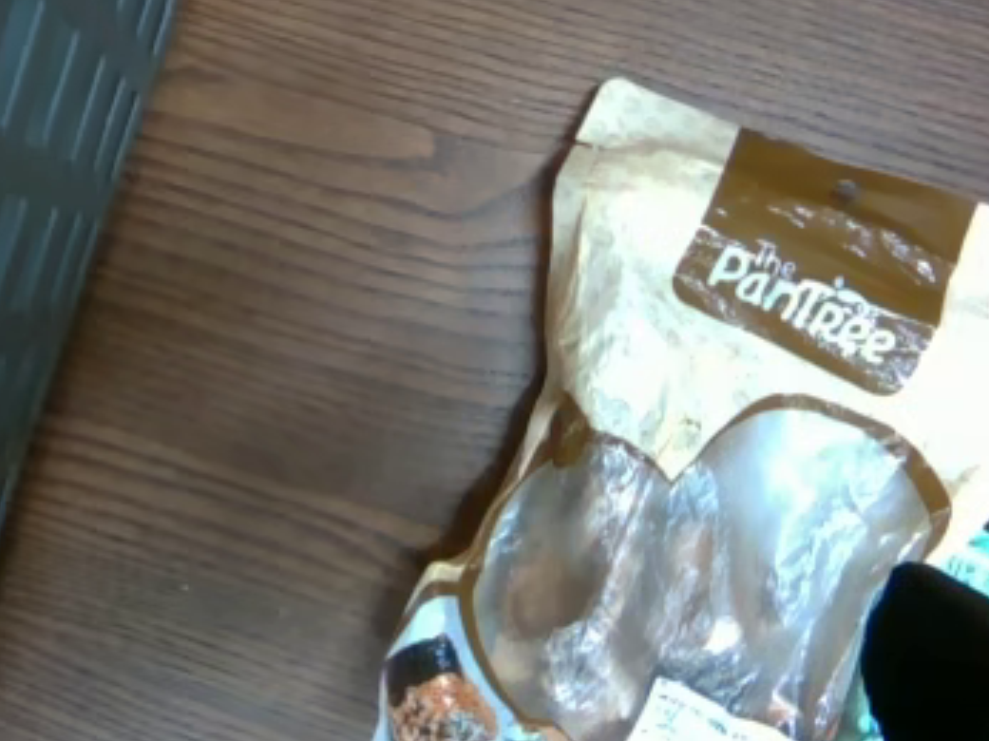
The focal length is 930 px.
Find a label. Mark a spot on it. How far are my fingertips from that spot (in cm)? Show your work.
Where the fingertips would meet: pixel (364, 615), depth ≈ 9.5 cm
Label: pixel (822, 252), depth ≈ 26.2 cm
Forward = object depth − fingertip depth = 26.2 − 9.5 = 16.7 cm
Right of the fingertips ≈ 12.8 cm
Down from the fingertips ≈ -4.4 cm
Total distance = √(forward² + right² + down²) = √(16.7² + 12.8² + (-4.4)²) = 21.5 cm
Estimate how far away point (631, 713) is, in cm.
26.3
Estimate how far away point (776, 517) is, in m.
0.260
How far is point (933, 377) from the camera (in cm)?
25.6
